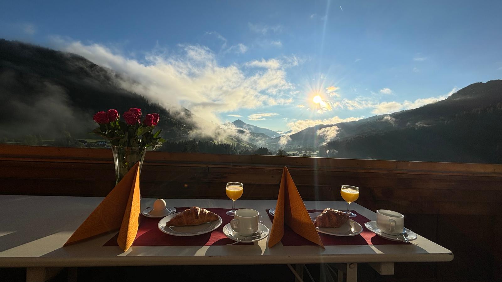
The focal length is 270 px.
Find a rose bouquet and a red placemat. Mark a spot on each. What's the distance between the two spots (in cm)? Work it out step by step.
Rose bouquet: at (128, 137), depth ≈ 89.6 cm
Red placemat: at (167, 239), depth ≈ 71.1 cm
Difference across the image ≈ 33.0 cm
Depth difference = 89.6 - 71.1 = 18.5 cm
Total distance = √(difference across the image² + depth difference²) = √(33.0² + 18.5²) = 37.8 cm
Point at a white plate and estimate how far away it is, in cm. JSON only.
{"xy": [189, 228], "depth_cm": 77.7}
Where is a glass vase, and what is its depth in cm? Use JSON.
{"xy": [126, 159], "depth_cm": 88.2}
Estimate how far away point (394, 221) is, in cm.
77.1
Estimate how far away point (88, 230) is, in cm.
68.6
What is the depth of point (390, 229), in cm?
77.6
